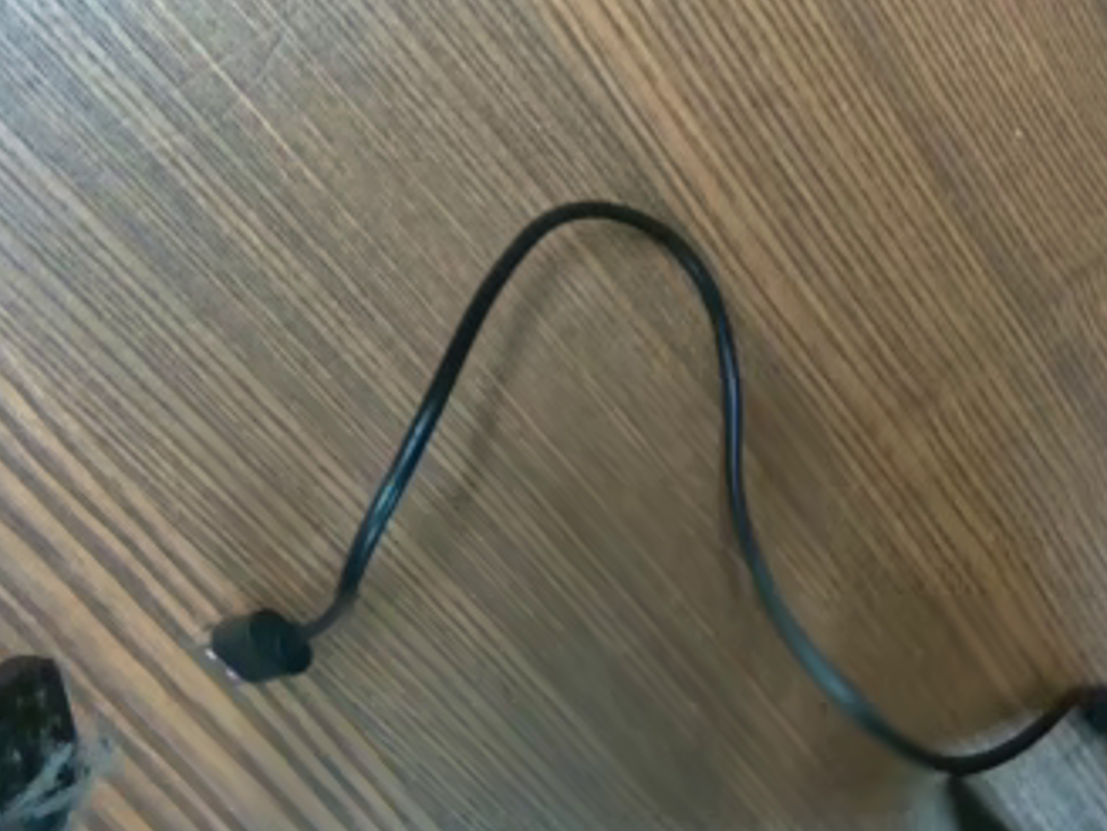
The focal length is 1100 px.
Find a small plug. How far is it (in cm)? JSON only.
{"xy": [261, 643], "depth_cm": 22.3}
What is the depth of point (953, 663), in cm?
26.1
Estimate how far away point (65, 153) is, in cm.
20.0
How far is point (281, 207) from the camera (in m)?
0.210
